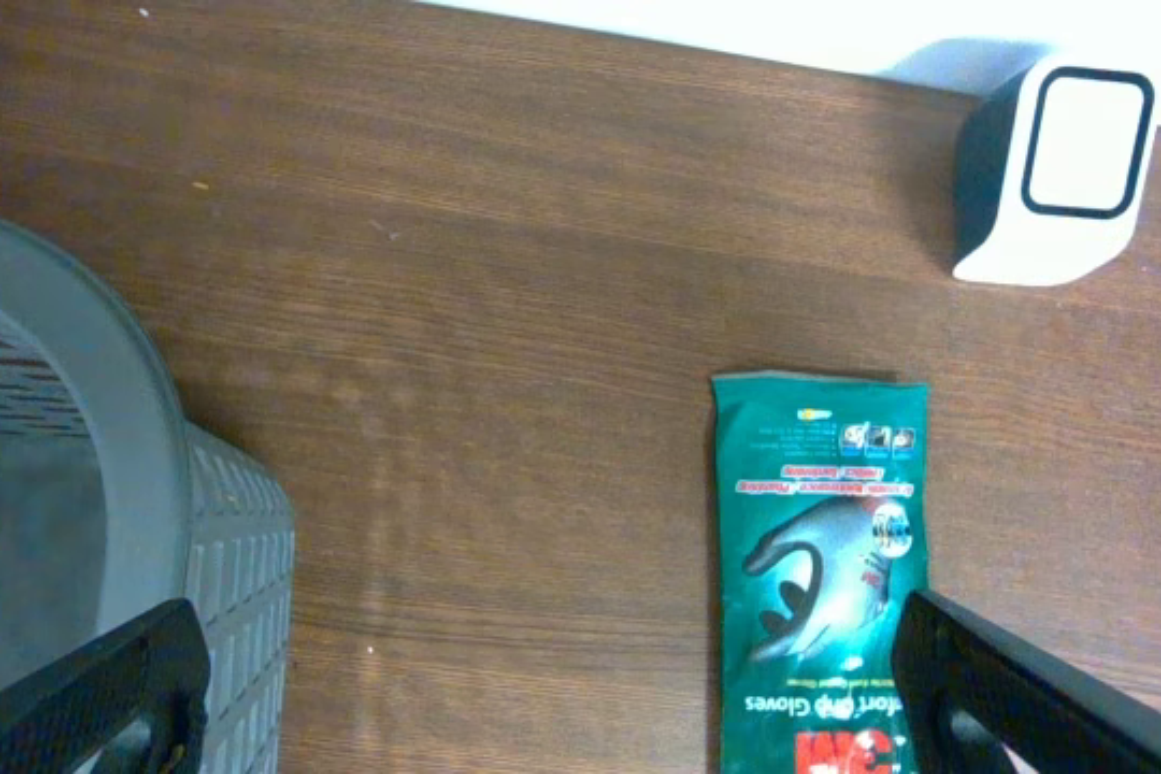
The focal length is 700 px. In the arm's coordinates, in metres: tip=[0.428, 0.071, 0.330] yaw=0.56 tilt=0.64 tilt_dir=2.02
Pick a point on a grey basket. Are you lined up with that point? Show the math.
Grey basket: pixel (168, 519)
Where the gripper would land, going straight down: (504, 543)
Offset right in the picture ≈ -0.076 m
Offset up in the picture ≈ 0.015 m
Picture right, in the arm's axes = (cos(yaw), sin(yaw)) = (cos(0.56), sin(0.56)) = (0.847, 0.531)
Picture up, in the arm's axes = (-sin(yaw), cos(yaw)) = (-0.531, 0.847)
Move = offset right × picture right + offset up × picture up = -0.076 × (0.847, 0.531) + 0.015 × (-0.531, 0.847) = (-0.072, -0.028) m
Target = tip + move = (0.428, 0.071) + (-0.072, -0.028) = (0.356, 0.043) m
Distance to move = √((-0.072)² + (-0.028)²) = 0.077 m
Lined up (within 0.02 m)? 0.077 ≥ 0.02, so no
